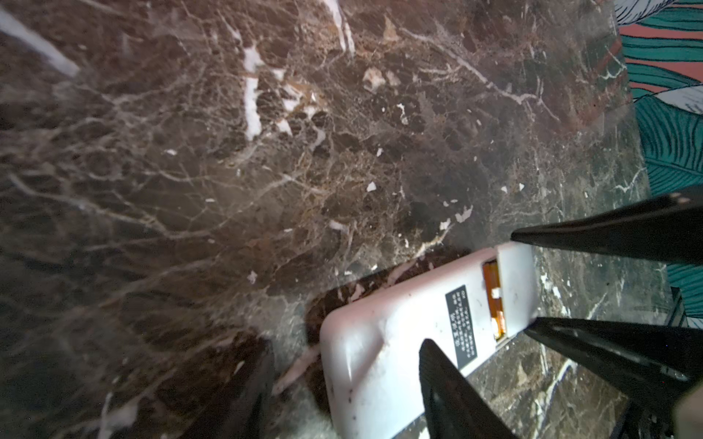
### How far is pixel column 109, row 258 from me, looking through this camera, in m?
Looks like 0.078 m.

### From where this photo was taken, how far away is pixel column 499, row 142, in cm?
20.3 cm.

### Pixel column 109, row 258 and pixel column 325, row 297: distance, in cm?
They're about 7.8 cm apart.

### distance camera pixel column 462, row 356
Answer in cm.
Maybe 12.8 cm.

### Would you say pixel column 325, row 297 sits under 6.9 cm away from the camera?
no

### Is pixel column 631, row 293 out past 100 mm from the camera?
yes

